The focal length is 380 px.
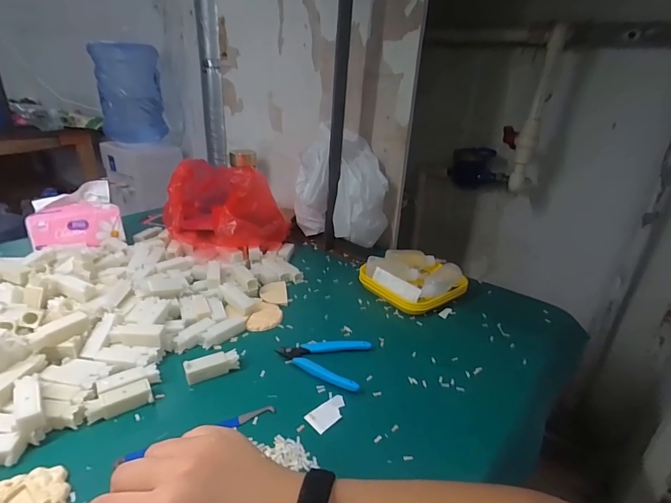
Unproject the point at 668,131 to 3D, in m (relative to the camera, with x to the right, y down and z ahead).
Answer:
(0.649, -0.235, 0.749)

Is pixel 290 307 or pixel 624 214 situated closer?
pixel 290 307

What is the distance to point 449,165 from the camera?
1035 millimetres

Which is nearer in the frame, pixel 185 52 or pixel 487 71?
pixel 487 71

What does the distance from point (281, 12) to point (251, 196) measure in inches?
17.02

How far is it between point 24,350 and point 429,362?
18.44 inches

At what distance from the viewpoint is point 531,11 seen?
2.852 feet

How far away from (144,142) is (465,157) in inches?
51.92

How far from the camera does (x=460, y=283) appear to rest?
0.627 metres

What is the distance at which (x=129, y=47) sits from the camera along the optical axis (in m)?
1.508

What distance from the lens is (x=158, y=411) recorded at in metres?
0.411

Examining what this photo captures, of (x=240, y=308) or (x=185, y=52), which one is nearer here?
(x=240, y=308)

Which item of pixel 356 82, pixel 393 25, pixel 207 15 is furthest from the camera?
pixel 207 15

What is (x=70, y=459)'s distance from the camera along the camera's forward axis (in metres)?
0.351

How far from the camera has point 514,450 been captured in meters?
0.405

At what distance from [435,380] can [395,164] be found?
17.60 inches

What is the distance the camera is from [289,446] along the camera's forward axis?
0.372m

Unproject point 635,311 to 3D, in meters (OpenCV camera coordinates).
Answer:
(0.692, 0.140, 0.888)

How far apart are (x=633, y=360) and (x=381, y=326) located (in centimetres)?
79.6

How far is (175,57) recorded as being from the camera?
1.580 m

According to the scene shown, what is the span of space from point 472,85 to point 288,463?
0.930 meters

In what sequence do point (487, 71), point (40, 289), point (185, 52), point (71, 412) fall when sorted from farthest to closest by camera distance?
point (185, 52) → point (487, 71) → point (40, 289) → point (71, 412)

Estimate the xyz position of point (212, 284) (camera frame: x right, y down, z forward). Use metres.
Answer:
(-0.193, 0.051, 0.601)
